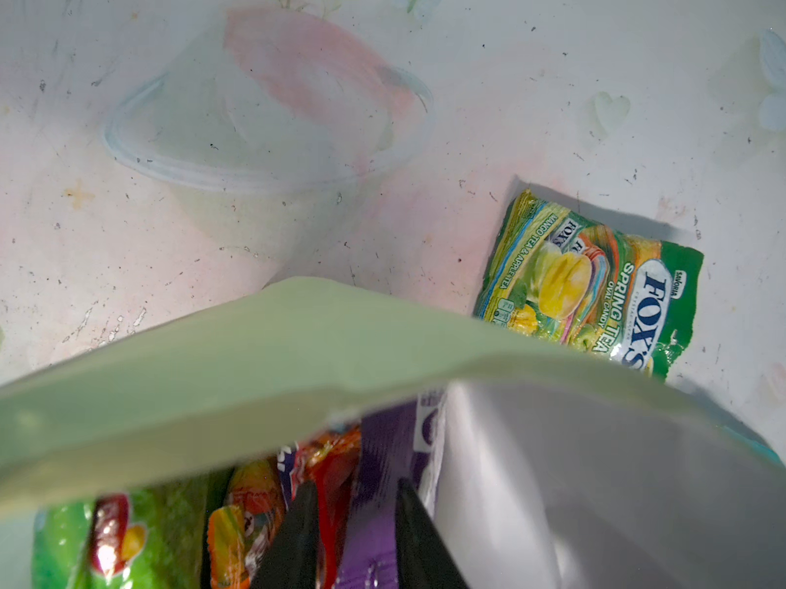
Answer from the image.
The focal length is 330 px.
Q1. How far does the hand need to go straight ahead to be even with the green packet seen at (587, 287)? Answer in centimetres.
A1. about 18.3 centimeters

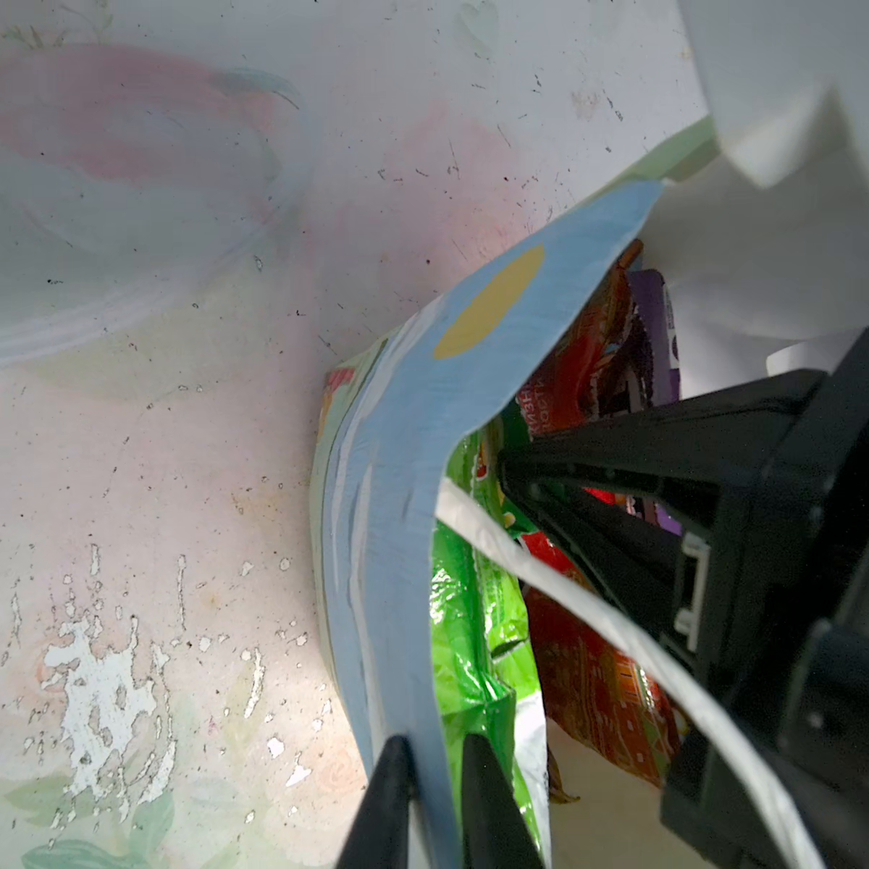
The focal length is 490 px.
Q2. How far does the hand need to go straight ahead to be even with the green packet seen at (482, 653)? Answer in centimetres.
A2. about 3.5 centimeters

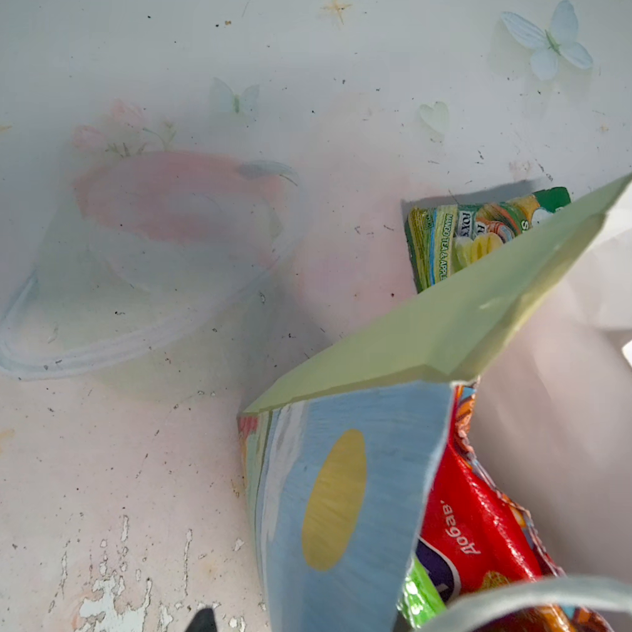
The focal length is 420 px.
Q3. How far does the hand need to go straight ahead to be even with the green packet seen at (453, 233)? Answer in centimetres.
A3. about 30.5 centimeters

